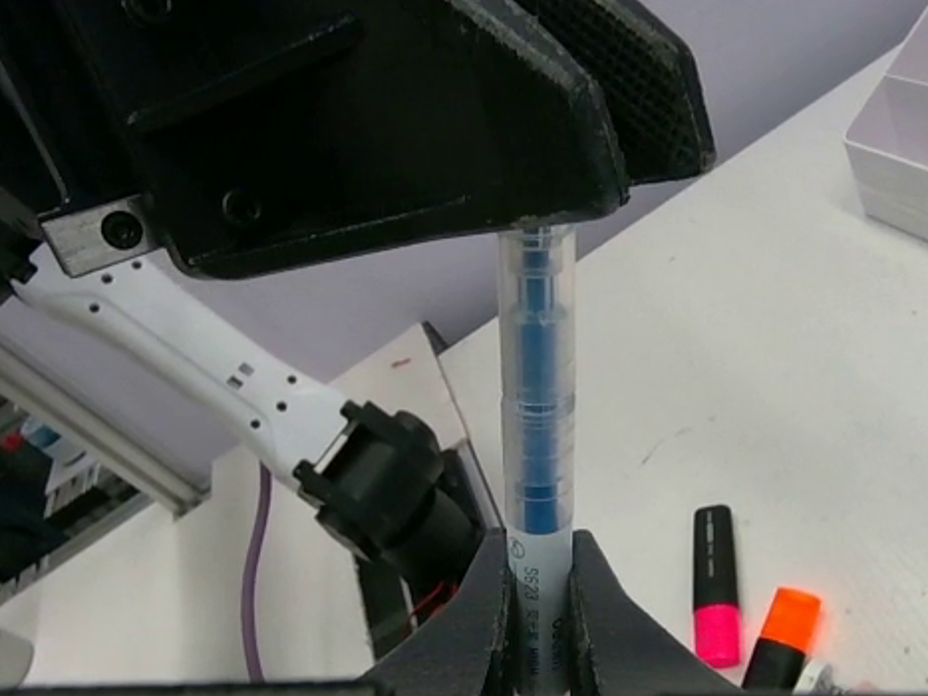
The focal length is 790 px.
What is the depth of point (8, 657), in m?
0.74
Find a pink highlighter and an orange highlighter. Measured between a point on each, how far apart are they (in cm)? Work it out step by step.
Pink highlighter: at (718, 609), depth: about 44.8 cm
Orange highlighter: at (783, 645), depth: about 41.8 cm
Offset in the image plane: about 3.2 cm
Depth offset = 44.8 - 41.8 = 3.0 cm
Straight-line distance = sqrt(offset in the image plane^2 + depth offset^2) = sqrt(3.2^2 + 3.0^2) = 4.4 cm
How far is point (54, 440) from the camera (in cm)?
107.0
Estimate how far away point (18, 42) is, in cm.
11.0
